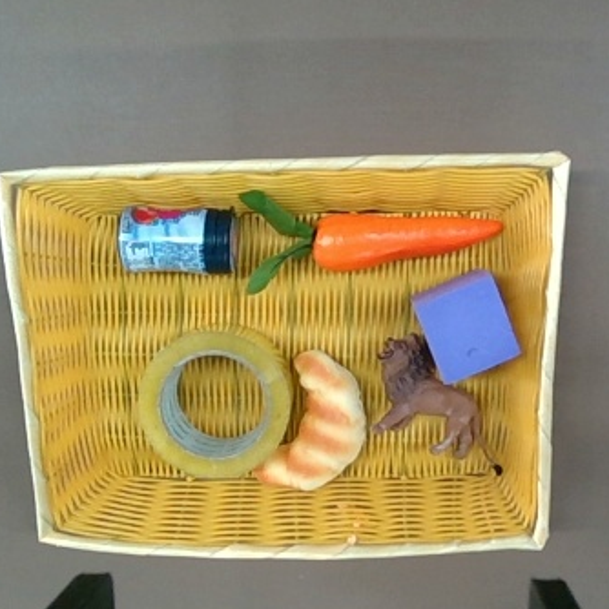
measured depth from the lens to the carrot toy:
512 mm
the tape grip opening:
110 mm
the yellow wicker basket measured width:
380 mm
